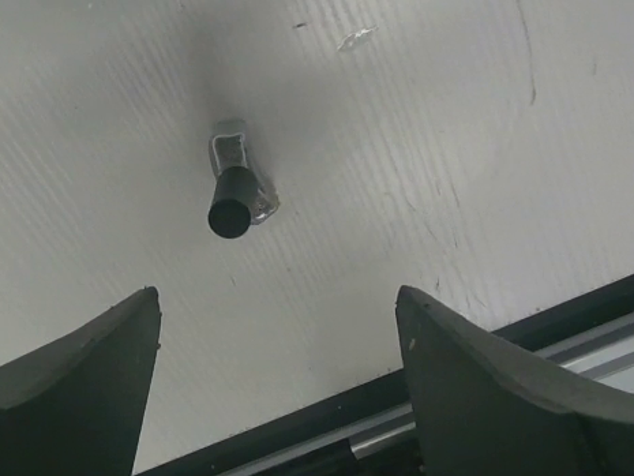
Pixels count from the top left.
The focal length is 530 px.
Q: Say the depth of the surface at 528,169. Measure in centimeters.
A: Roughly 25.2 centimeters.
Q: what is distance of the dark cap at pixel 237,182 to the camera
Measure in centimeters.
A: 19.0 centimeters, roughly.
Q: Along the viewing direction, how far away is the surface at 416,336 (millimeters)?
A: Its depth is about 129 millimeters.
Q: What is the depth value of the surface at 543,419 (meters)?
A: It's roughly 0.067 meters from the lens.
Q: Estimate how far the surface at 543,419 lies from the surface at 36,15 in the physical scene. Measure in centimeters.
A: Around 22.6 centimeters, point to point.
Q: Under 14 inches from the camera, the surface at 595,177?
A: yes
